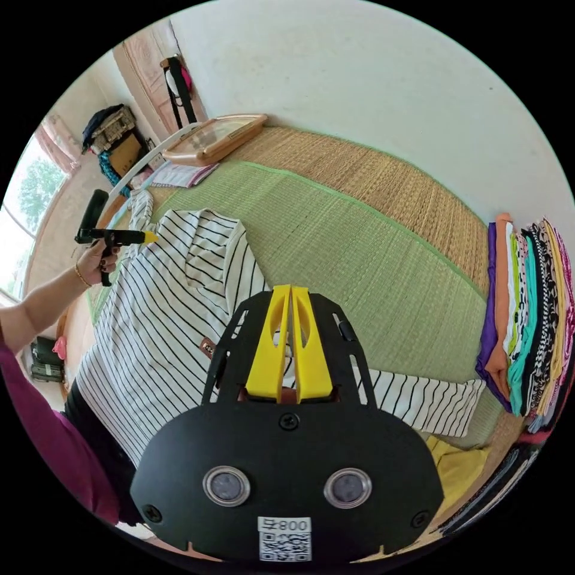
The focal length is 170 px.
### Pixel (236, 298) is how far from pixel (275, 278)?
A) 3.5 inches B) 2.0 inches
A

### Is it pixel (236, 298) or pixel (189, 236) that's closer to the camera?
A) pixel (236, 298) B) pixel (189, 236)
A

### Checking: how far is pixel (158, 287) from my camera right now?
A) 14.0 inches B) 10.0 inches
A

